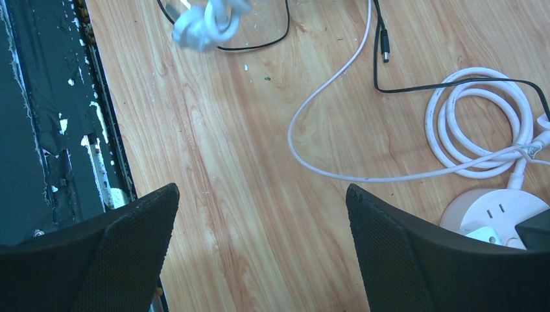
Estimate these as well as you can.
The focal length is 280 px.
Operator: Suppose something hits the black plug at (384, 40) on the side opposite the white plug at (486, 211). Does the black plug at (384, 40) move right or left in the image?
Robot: Right.
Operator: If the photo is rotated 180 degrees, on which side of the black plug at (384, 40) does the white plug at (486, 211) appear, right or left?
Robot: Left.
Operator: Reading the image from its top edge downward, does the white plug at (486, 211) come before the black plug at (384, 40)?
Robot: No.
